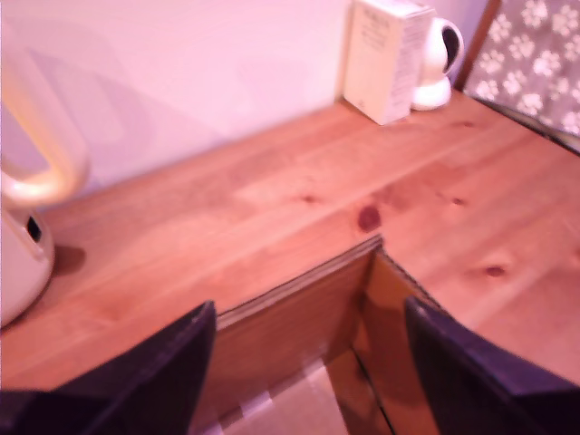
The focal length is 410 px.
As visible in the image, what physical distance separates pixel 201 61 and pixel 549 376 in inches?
17.70

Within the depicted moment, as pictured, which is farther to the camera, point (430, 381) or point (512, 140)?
point (512, 140)

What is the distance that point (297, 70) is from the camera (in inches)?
21.09

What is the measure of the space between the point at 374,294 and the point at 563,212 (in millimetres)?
347

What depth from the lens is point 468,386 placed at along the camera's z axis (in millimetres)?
87

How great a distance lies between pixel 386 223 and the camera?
1.462ft

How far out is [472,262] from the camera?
0.413 m

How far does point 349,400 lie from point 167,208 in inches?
11.15

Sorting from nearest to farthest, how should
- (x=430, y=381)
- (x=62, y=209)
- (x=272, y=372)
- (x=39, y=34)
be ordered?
(x=430, y=381)
(x=272, y=372)
(x=39, y=34)
(x=62, y=209)

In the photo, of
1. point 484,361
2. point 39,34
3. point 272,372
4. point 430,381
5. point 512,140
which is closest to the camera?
point 484,361

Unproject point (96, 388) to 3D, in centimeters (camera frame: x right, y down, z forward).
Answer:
(-3.7, 3.2, 7.8)

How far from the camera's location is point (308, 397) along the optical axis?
0.284m

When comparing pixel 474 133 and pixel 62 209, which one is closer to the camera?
pixel 62 209

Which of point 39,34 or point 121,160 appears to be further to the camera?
point 121,160

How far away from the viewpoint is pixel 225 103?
1.670 ft

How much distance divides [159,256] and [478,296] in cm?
31.1

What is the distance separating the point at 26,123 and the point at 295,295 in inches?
8.19

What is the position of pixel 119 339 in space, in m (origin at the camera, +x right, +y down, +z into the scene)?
(-0.148, 0.101, 0.351)

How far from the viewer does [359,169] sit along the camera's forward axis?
0.506 meters

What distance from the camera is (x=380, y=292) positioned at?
0.226 meters

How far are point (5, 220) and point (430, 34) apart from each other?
499 millimetres

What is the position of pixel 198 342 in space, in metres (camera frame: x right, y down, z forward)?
(-0.026, 0.033, 0.111)

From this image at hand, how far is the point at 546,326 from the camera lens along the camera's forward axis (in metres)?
0.367
